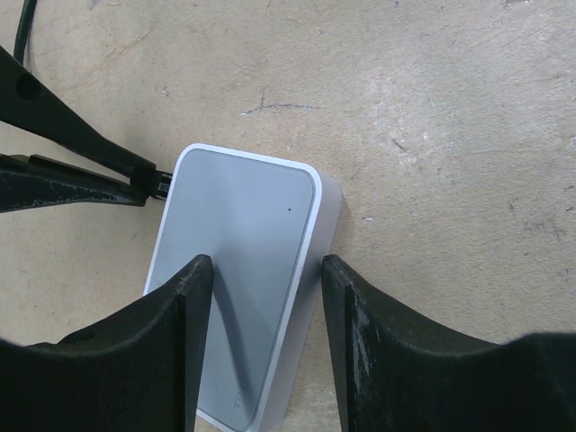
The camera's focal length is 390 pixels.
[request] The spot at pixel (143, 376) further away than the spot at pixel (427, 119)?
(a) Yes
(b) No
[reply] (b) No
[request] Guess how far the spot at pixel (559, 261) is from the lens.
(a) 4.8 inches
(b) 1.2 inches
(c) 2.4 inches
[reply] (a) 4.8 inches
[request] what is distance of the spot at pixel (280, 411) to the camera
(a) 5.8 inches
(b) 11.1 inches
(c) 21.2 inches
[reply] (a) 5.8 inches
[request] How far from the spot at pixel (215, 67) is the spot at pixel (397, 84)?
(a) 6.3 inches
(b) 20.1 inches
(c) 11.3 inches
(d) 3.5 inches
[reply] (d) 3.5 inches
